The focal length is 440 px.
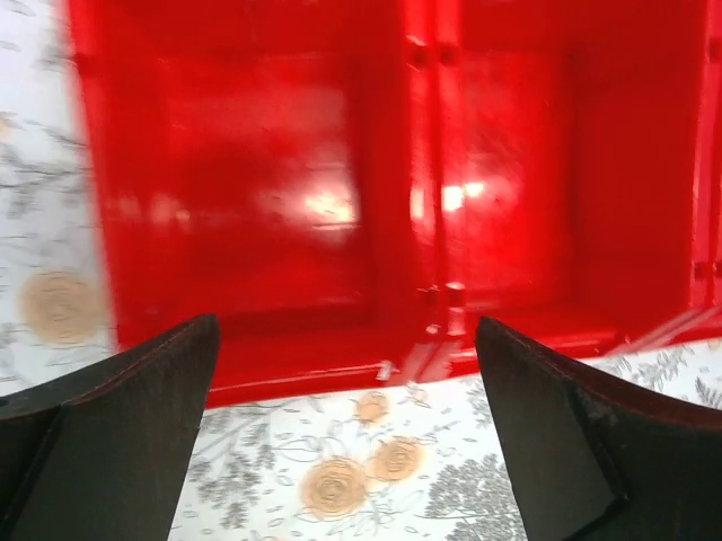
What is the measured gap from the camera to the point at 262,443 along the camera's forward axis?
0.25 metres

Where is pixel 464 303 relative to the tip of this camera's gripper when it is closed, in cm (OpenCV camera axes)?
(4.5, -0.7, 2.4)

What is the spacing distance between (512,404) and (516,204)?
0.16 metres

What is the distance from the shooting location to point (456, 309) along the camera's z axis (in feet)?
0.56

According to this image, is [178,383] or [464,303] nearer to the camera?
[178,383]

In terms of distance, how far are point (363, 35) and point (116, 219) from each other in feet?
0.44

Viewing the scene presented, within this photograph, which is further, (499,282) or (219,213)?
(499,282)

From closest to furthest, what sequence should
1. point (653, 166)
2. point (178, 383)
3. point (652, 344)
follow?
point (178, 383), point (653, 166), point (652, 344)

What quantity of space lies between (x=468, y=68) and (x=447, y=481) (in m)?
0.24

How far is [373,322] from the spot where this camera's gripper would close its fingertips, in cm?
9.8

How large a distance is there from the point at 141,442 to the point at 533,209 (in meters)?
0.23

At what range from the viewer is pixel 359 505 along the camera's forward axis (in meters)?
0.27

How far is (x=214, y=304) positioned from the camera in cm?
23.5

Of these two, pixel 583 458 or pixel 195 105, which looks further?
pixel 195 105

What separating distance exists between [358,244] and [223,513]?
176 millimetres

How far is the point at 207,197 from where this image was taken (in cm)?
22.5

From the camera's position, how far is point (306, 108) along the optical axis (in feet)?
0.74

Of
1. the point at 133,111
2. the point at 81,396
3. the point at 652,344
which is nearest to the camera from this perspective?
the point at 81,396

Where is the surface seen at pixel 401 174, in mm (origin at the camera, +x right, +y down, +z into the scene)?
(19, -39, 170)

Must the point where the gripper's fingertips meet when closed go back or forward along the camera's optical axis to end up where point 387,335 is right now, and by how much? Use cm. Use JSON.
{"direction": "forward", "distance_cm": 7.3}

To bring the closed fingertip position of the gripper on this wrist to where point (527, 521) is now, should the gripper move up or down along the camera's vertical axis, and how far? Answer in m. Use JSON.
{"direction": "down", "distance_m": 0.043}

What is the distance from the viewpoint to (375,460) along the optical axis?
266 millimetres

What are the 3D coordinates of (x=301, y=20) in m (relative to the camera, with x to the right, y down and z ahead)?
(-0.021, -0.105, 0.182)

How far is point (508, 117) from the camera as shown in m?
0.24

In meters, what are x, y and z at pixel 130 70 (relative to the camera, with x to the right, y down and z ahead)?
(-0.086, -0.079, 0.169)

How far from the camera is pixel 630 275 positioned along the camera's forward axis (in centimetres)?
21.8

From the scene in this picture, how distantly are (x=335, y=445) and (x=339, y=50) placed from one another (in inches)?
8.48
